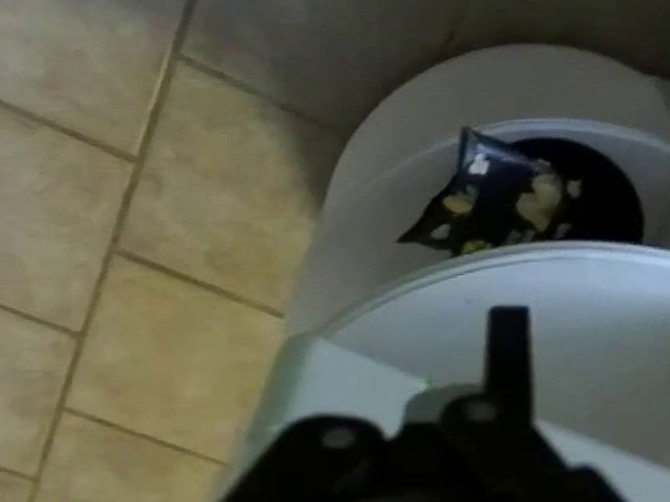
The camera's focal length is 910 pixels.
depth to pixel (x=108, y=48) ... 1.23m
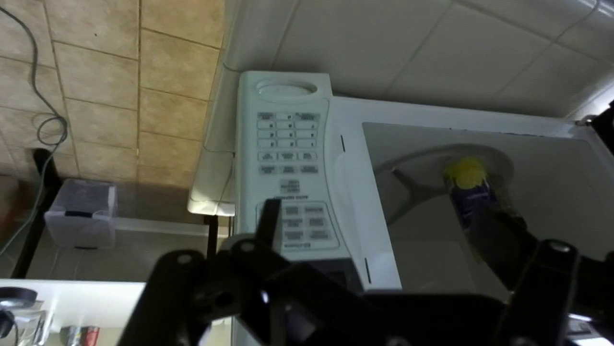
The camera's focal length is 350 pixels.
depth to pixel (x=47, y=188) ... 2.15m
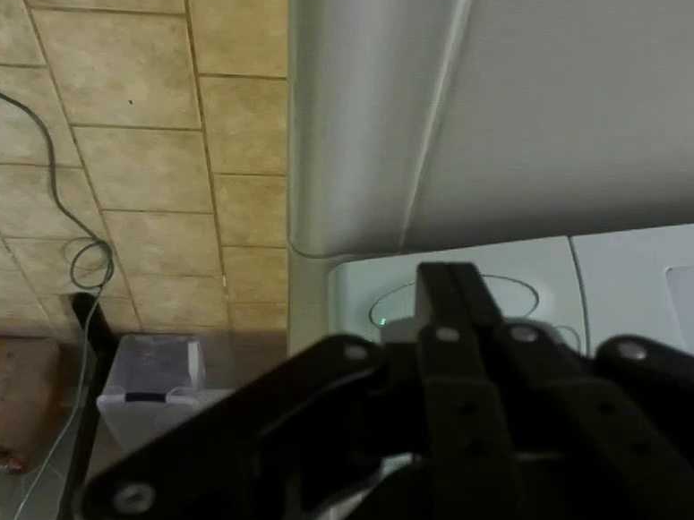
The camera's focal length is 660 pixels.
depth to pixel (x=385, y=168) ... 0.26m
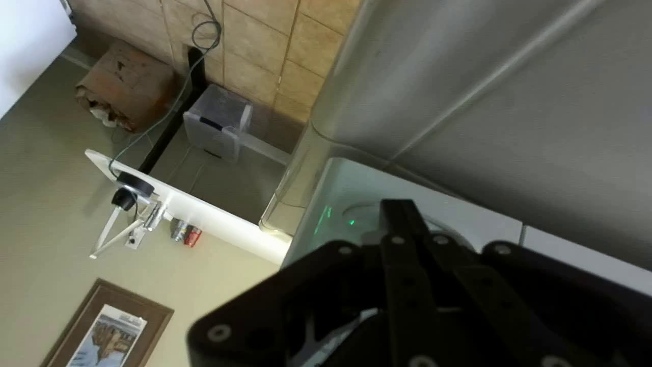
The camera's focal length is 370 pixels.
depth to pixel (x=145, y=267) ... 2.37m
